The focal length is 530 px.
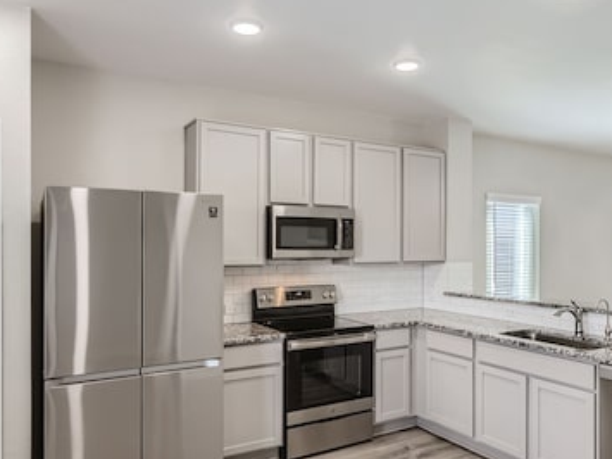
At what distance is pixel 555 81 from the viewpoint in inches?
147

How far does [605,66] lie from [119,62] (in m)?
3.18

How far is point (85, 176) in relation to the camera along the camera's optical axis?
3.66 m

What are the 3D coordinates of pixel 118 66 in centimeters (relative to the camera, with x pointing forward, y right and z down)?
(364, -124, -108)

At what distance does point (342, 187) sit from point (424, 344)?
4.65 feet

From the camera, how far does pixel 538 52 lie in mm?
3180

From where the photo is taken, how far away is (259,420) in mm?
3515

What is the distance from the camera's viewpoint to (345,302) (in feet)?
15.0

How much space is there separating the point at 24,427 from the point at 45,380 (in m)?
0.26

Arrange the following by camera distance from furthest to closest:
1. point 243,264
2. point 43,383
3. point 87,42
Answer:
point 243,264 → point 87,42 → point 43,383

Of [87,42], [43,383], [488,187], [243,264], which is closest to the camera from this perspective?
[43,383]

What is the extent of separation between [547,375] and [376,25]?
2254 millimetres

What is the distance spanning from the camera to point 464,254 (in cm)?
489

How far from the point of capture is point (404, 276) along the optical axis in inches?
193

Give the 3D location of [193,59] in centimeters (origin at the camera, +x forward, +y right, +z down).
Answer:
(347, -71, -108)

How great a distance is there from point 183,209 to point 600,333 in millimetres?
2761

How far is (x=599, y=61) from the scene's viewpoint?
3.29 meters

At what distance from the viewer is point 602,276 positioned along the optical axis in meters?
6.60

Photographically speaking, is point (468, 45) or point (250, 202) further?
point (250, 202)

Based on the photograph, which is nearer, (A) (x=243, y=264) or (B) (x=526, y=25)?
(B) (x=526, y=25)

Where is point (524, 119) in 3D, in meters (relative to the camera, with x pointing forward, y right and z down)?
(4.90, 2.07, -1.03)

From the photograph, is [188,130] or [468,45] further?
[188,130]

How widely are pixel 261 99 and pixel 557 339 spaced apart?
2844mm
